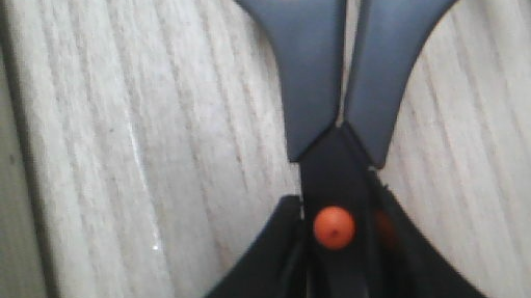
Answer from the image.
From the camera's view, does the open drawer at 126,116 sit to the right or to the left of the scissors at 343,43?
Left.
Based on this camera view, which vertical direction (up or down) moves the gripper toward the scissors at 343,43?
Up.
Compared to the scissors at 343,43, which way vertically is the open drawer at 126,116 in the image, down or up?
Down.
